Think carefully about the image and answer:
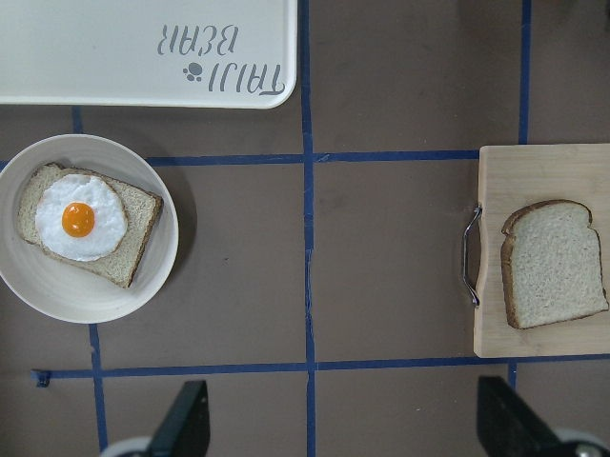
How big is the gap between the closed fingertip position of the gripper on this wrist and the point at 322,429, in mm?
403

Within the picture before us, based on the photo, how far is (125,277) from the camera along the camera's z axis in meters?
0.47

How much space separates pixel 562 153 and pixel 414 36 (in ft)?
0.67

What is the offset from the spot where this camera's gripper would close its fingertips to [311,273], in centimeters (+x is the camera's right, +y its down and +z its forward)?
(-0.7, -0.7, 33.7)

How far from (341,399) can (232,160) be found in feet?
0.99

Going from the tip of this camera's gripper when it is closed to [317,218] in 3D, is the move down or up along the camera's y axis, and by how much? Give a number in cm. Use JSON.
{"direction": "up", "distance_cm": 6.9}

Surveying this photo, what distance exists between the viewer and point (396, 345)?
0.51 metres

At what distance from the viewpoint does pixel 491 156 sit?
474mm

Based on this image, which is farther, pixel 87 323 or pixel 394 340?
pixel 394 340

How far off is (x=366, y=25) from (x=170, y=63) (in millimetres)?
210

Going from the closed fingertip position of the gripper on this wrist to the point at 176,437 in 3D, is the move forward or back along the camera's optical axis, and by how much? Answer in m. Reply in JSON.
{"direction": "back", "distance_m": 0.048}

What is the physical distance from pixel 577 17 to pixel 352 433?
0.53 m

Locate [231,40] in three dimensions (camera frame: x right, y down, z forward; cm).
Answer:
(-7.9, -19.7, 46.3)

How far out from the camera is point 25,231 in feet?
1.53

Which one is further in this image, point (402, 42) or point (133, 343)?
point (133, 343)

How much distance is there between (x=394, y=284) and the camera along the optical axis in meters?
0.50

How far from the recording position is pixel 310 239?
1.615 feet

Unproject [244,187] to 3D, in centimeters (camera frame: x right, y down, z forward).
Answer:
(-6.8, -4.5, 48.3)

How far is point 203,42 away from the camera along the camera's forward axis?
46.2 cm

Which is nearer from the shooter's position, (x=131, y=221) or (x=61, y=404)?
(x=131, y=221)

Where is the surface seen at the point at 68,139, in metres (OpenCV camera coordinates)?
(-0.241, -0.090, 0.447)

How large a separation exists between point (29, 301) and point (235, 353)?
0.739ft

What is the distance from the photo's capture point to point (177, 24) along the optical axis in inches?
18.07

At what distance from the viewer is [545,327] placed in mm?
501
